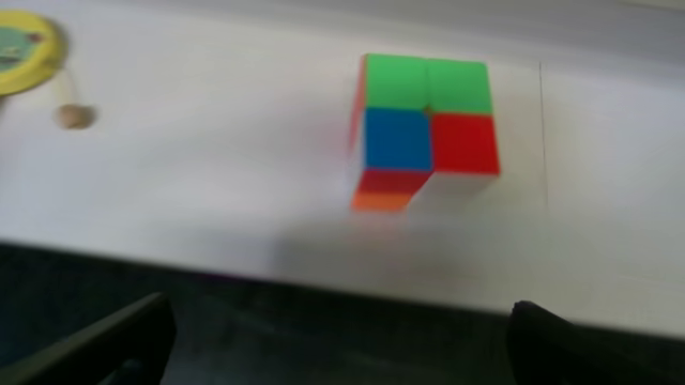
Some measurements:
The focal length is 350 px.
* **left-right and up-down from the tool axis to the rattle drum at pixel column 21, row 48:** Left: 16cm / up: 6cm.
* **jaw tips to the rattle drum at pixel column 21, row 48 forward along the gripper's pointing direction:** 11cm.
* **forward reach from the jaw tips to the cube at pixel column 422, row 127:** 5cm.
